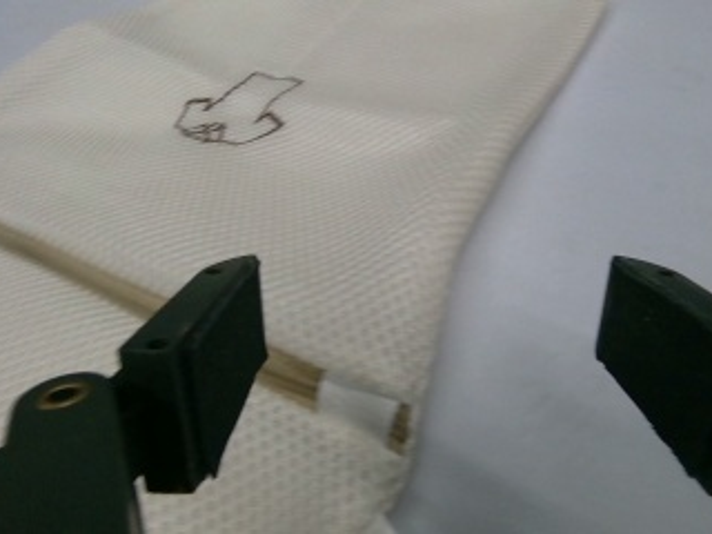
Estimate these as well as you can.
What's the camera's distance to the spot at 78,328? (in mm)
Along the camera's viewing axis, the spot at 78,328 is 179 mm out.
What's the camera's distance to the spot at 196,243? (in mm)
Along the camera's viewing axis, the spot at 196,243 is 196 mm out.
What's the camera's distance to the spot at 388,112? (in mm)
Along the camera's viewing axis, the spot at 388,112 is 239 mm out.
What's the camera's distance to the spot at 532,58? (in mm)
Along the camera's viewing axis, the spot at 532,58 is 256 mm out.
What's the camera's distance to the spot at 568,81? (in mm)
Along the camera's viewing axis, the spot at 568,81 is 240 mm out.
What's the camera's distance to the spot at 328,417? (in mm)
Along the camera's viewing axis, the spot at 328,417 is 137 mm out.
